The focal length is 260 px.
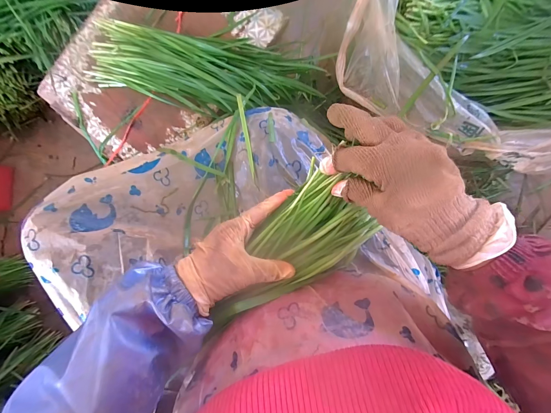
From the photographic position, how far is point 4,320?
2.199ft

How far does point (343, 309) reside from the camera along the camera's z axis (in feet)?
0.87

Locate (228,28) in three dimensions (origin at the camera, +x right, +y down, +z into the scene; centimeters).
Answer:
(-9.0, -34.1, 49.9)

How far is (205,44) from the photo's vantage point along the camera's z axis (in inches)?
18.61

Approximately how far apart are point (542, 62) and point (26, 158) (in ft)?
4.04

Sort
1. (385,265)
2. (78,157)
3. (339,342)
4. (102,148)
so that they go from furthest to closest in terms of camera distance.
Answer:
(78,157) > (102,148) > (385,265) > (339,342)

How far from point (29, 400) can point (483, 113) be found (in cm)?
63.3

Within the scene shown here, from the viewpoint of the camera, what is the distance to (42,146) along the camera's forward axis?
2.530ft

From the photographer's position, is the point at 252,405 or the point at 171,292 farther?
the point at 171,292

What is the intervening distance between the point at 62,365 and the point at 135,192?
221 mm

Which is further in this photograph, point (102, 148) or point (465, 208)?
point (102, 148)

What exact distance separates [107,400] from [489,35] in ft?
2.16

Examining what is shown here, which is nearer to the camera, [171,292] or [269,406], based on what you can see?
[269,406]

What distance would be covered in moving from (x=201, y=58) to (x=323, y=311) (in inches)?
18.14

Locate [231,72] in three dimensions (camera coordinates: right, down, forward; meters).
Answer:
(-0.081, -0.244, 0.474)

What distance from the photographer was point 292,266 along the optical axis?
0.28 meters

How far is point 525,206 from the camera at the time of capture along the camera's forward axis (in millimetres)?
735

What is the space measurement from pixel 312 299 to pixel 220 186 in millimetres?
220

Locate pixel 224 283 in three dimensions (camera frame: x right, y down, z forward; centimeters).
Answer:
(-4.8, 7.3, 24.7)

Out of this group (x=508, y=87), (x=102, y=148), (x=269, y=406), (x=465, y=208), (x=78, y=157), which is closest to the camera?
(x=269, y=406)

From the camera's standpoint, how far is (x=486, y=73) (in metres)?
0.43

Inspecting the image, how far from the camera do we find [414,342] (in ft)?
0.78

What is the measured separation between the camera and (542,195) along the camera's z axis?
2.387 ft
